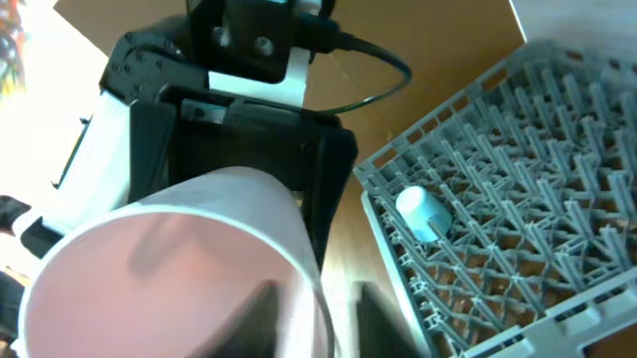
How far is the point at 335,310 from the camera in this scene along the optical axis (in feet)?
2.13

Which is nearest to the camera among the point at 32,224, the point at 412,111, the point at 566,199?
the point at 32,224

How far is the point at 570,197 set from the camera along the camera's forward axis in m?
0.48

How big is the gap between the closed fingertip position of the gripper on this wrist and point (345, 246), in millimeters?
682

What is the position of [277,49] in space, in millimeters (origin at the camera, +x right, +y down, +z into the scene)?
(-17, -58, 146)

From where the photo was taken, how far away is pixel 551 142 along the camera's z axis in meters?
0.49

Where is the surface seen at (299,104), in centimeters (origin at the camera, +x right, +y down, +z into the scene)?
(-0.9, -4.0, 17.8)

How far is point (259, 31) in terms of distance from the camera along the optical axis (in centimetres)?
13.7

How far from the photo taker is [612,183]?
0.41 m

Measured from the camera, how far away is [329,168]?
6.28 inches

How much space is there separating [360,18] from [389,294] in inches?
25.49

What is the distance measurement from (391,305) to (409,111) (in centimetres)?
55.9

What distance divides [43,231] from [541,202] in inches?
25.71

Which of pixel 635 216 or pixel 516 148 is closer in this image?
pixel 635 216

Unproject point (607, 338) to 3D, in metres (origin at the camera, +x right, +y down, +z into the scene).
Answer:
(0.323, 0.178, 0.355)

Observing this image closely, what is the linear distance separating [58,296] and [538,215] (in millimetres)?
581

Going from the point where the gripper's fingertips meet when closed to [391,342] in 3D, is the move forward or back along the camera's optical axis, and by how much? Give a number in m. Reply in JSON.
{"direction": "back", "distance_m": 0.036}

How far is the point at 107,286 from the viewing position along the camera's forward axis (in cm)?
9.7

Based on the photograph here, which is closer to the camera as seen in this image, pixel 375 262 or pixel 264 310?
pixel 264 310

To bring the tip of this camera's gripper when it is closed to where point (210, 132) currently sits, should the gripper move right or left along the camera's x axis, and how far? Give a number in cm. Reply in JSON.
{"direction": "left", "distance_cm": 5.4}

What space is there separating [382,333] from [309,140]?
11.7 cm

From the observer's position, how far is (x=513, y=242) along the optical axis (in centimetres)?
49.7

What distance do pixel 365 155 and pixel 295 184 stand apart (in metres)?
0.83

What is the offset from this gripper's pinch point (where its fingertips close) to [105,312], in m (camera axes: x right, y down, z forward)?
(-0.062, 0.005, 0.000)

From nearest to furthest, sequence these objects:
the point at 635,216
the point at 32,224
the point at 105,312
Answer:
the point at 105,312, the point at 32,224, the point at 635,216

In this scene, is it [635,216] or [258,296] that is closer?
[258,296]

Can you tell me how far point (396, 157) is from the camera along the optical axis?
0.76 m
